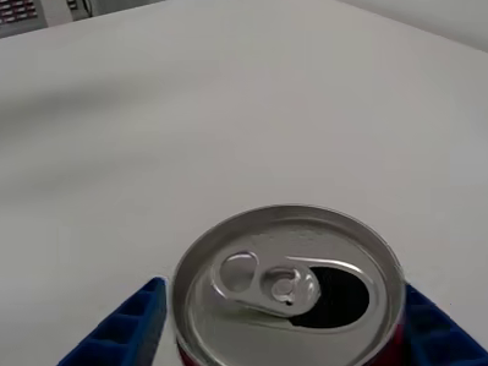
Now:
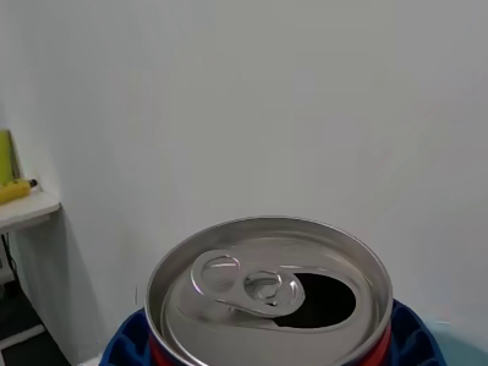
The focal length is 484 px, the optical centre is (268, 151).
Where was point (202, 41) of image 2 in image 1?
out of view
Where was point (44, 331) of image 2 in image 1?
hidden
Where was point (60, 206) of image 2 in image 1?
out of view
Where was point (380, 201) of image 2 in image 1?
out of view
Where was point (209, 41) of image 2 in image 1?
out of view
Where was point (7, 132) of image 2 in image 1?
out of view
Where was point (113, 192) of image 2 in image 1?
out of view
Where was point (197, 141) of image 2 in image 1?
out of view
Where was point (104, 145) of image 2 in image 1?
out of view
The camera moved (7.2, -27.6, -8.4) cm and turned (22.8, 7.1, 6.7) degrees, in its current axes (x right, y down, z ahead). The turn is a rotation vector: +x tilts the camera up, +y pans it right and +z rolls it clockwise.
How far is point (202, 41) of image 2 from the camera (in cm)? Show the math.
Match in image 1: out of view, so can't triangulate
Depth by eye ≈ 62.7 cm
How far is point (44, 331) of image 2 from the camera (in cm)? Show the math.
Match in image 1: hidden, so can't triangulate
Depth by eye ≈ 259.3 cm
